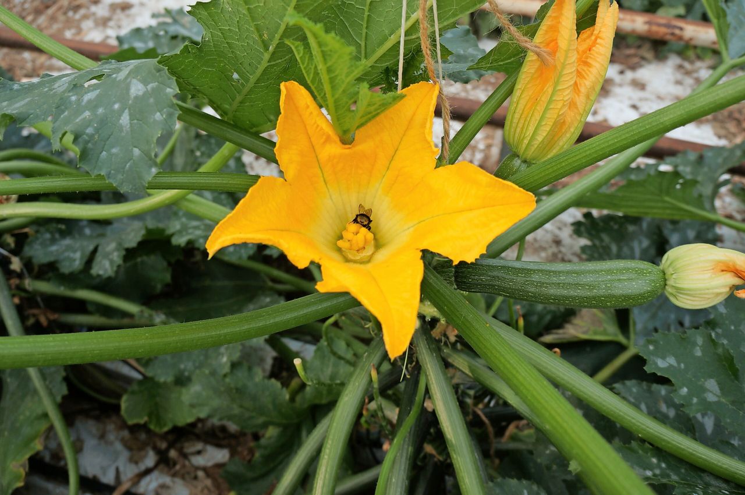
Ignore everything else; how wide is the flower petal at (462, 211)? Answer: Roughly 5.0 centimetres.
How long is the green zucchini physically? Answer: Roughly 12.4 centimetres.
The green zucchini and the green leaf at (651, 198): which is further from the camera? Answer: The green leaf.
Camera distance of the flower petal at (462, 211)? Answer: Roughly 43.6 centimetres.
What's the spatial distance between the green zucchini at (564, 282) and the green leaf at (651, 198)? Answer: Roughly 24.4 centimetres.
